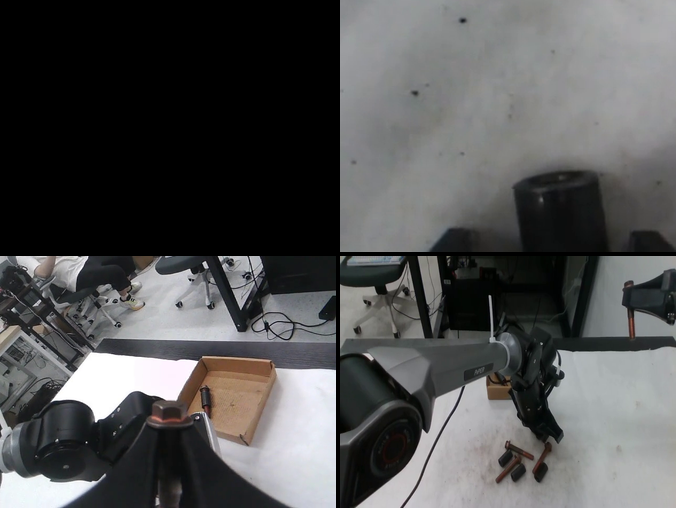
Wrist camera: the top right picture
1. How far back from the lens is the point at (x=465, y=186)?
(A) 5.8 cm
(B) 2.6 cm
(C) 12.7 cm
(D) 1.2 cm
(C)
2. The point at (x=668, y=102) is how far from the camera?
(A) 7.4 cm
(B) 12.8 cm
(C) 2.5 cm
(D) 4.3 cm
(B)
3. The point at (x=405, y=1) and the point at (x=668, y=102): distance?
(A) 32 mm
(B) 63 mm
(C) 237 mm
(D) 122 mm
(B)
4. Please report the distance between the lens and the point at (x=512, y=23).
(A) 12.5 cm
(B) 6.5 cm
(A)
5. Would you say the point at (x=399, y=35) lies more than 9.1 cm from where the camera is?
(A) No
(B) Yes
(B)
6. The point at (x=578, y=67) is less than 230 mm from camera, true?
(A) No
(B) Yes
(B)
